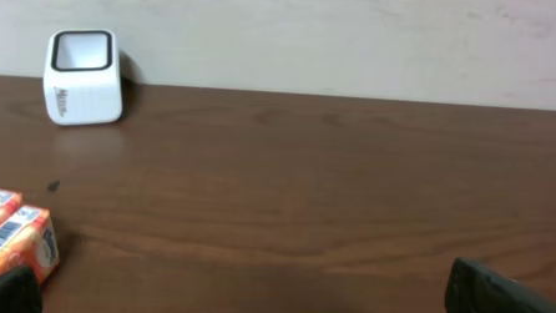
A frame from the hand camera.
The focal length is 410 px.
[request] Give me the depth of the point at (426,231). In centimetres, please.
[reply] 37.6
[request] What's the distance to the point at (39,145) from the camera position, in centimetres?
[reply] 42.9
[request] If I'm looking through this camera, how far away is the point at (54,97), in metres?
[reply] 0.445
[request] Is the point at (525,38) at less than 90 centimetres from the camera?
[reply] Yep
